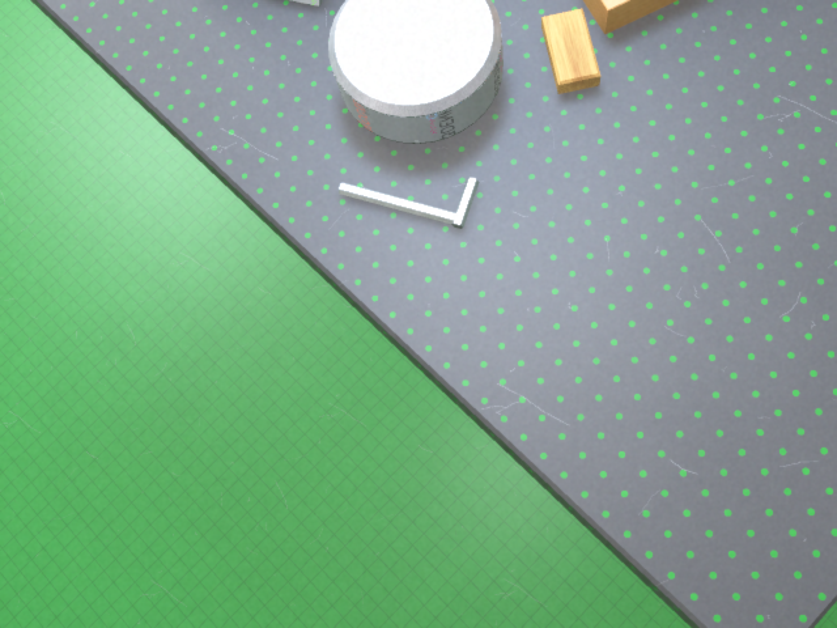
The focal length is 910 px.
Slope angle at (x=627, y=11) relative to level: 90 deg
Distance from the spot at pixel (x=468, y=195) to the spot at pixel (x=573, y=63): 3.4 inches
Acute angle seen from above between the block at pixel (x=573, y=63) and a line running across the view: 80 deg
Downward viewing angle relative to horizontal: 71 deg
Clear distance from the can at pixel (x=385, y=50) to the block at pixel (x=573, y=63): 0.9 inches
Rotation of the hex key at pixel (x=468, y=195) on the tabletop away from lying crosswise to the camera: 19 deg
